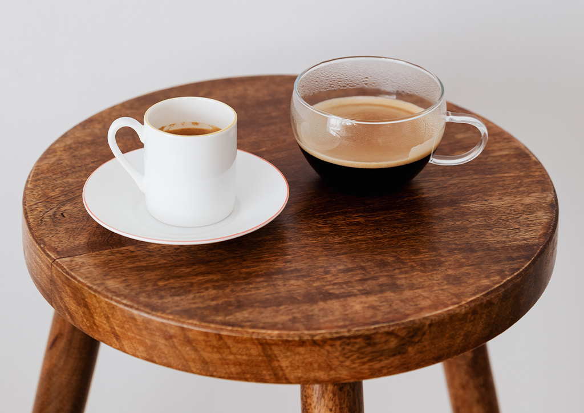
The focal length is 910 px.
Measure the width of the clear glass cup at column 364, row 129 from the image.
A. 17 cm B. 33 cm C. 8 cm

C.

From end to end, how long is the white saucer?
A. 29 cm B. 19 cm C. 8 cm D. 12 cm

D.

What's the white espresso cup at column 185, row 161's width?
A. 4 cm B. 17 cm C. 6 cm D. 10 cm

C.

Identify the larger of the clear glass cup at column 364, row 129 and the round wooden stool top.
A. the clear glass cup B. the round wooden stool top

B.

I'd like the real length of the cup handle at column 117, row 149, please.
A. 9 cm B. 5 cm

B.

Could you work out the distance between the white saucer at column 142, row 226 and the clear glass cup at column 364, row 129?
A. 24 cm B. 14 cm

B.

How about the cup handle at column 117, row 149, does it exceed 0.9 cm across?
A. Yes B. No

A.

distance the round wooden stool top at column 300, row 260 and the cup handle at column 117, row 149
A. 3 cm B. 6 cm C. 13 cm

C.

